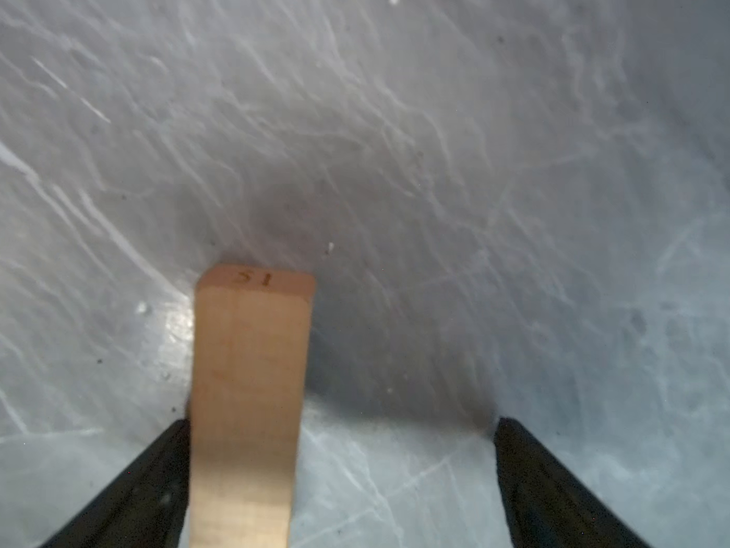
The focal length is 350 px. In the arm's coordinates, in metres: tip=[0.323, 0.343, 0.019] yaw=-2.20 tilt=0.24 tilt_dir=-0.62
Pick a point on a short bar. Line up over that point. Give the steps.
Short bar: at (246, 410)
Where the gripper would land: (341, 427)
Error right in the picture ≈ -0.021 m
Error up in the picture ≈ 0.017 m
Picture right, in the arm's axes = (cos(yaw), sin(yaw)) = (cos(-2.20), sin(-2.20)) = (-0.589, -0.808)
Picture up, in the arm's axes = (-sin(yaw), cos(yaw)) = (0.808, -0.589)
Move = error right × picture right + error up × picture up = -0.021 × (-0.589, -0.808) + 0.017 × (0.808, -0.589) = (0.026, 0.007) m
New position = tip + move = (0.323, 0.343) + (0.026, 0.007) = (0.349, 0.350) m
Distance to move = √(0.026² + 0.007²) = 0.027 m
Already lined up (within 0.02 m)? 0.027 ≥ 0.02, so no
